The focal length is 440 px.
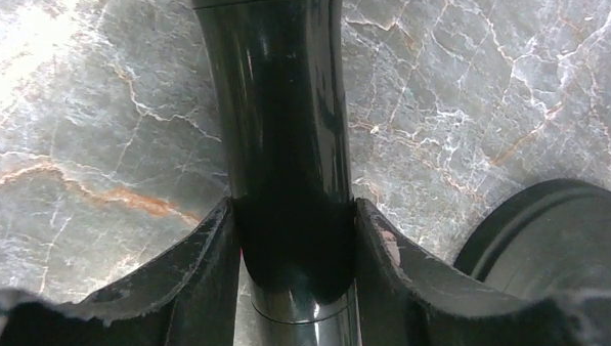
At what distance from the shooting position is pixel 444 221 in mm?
190

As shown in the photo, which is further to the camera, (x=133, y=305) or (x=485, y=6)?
(x=485, y=6)

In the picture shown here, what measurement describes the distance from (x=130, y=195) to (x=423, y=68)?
114 millimetres

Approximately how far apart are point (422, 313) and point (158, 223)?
4.31 inches

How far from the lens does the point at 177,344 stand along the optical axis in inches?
2.71

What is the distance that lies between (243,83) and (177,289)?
54 mm

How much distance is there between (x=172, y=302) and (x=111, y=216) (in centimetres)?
8.6

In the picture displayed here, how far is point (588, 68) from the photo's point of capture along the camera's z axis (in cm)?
19.0

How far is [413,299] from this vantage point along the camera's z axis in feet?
0.234

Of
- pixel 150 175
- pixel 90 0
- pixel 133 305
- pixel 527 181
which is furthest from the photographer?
pixel 527 181

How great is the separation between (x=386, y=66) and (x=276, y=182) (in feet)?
0.225

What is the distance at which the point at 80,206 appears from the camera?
141 mm

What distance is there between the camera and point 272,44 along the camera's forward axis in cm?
10.5

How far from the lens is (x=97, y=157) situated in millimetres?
138

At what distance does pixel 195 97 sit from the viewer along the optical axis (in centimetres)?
14.2

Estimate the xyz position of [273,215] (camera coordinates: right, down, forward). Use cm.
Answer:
(-0.9, 1.2, 12.4)

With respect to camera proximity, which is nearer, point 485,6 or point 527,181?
point 485,6

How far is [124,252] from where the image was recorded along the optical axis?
150 mm

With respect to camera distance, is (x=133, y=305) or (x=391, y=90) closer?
(x=133, y=305)

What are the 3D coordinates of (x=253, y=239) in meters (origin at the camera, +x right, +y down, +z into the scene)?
(-0.015, 0.019, 0.130)

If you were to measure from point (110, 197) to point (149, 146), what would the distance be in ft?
0.069

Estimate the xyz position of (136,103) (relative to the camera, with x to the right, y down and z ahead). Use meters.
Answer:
(-0.053, -0.022, 0.137)

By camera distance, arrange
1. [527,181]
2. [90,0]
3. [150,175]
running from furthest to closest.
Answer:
1. [527,181]
2. [150,175]
3. [90,0]
